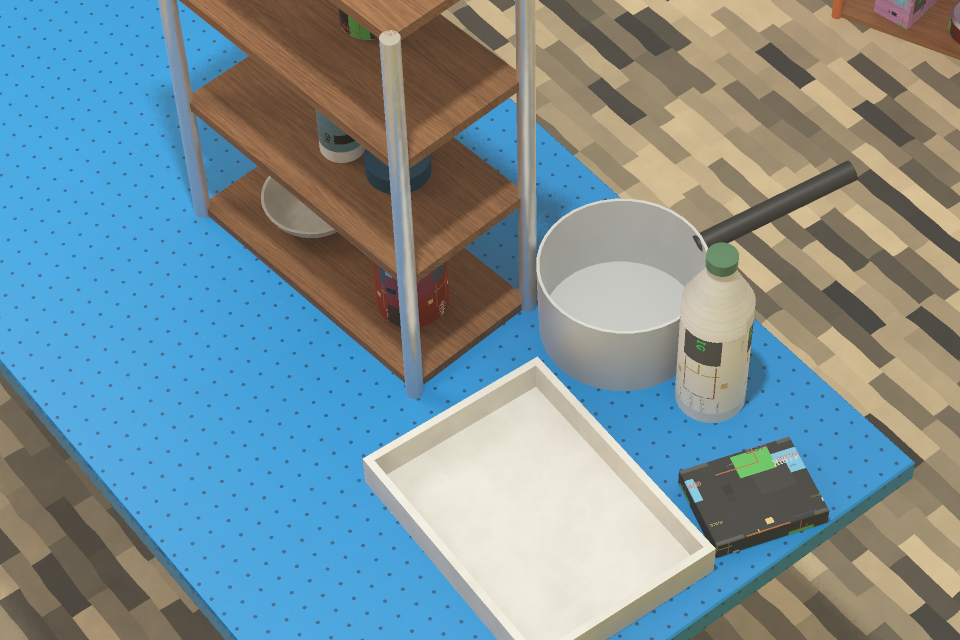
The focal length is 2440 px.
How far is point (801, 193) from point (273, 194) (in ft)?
1.783

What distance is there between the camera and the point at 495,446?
7.702ft

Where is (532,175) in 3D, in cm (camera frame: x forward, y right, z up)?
(229.3, 4.9, 13.6)

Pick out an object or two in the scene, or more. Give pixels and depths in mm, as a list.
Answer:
- pot (636, 281): 2469 mm
- tray (538, 513): 2299 mm

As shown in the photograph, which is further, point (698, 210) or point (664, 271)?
point (698, 210)

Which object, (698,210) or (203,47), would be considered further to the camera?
(698,210)

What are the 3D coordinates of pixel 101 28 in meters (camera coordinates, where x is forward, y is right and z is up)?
(2.716, -0.422, 0.325)

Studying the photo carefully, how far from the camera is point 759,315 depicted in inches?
130.57

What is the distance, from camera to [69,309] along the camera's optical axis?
246.8 centimetres

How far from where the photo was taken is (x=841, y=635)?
9.852 feet

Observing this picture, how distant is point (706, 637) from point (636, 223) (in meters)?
0.757

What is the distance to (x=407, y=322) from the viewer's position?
229.4 cm

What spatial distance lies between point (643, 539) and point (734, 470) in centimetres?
11.1

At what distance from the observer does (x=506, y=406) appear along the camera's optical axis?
2377 mm

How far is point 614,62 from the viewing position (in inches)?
142.45

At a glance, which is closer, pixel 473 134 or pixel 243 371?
pixel 243 371

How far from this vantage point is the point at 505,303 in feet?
8.024

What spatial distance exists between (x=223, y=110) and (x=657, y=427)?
527 mm
